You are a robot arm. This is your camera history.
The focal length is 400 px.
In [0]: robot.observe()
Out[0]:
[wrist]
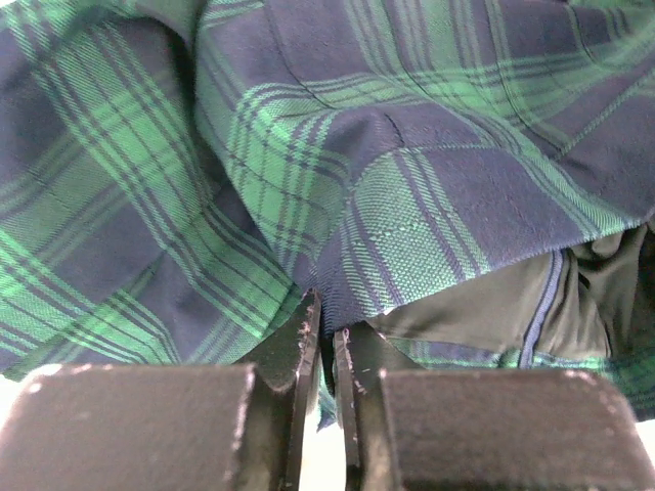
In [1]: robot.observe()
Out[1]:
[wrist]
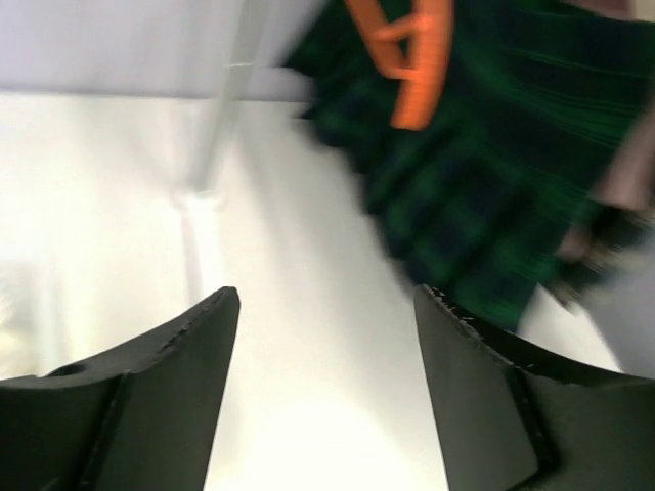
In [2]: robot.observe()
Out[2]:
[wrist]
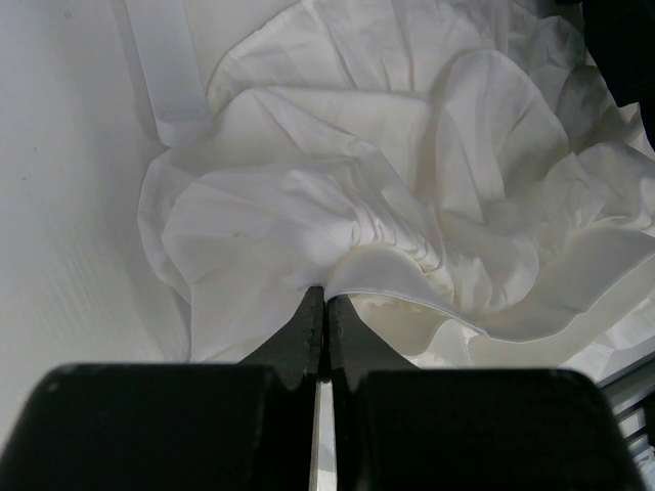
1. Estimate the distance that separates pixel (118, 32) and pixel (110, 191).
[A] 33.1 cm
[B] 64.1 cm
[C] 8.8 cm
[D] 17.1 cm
[C] 8.8 cm
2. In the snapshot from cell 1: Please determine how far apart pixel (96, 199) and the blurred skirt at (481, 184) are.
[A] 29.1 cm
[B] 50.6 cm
[B] 50.6 cm
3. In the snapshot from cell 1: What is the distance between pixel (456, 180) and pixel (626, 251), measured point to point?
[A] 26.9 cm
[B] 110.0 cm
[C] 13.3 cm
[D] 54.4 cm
[A] 26.9 cm
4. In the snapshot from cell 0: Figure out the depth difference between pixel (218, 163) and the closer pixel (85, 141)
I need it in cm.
3.2 cm
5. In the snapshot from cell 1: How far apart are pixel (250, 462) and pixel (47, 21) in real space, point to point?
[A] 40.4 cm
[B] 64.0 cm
[B] 64.0 cm
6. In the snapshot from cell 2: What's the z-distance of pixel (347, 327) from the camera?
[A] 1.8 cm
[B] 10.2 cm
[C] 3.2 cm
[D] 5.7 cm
[B] 10.2 cm
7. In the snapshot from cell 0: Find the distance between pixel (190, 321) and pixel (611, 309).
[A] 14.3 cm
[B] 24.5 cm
[B] 24.5 cm
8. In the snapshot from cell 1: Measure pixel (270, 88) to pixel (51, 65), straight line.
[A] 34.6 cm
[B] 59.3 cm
[A] 34.6 cm
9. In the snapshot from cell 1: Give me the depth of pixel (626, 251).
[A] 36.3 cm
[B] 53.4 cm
[B] 53.4 cm
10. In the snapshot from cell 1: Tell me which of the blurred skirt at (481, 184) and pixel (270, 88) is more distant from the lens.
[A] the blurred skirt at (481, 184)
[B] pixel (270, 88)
[B] pixel (270, 88)
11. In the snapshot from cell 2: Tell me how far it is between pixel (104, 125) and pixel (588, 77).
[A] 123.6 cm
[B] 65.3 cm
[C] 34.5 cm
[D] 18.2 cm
[C] 34.5 cm
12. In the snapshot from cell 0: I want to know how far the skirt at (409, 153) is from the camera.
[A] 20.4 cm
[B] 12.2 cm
[B] 12.2 cm
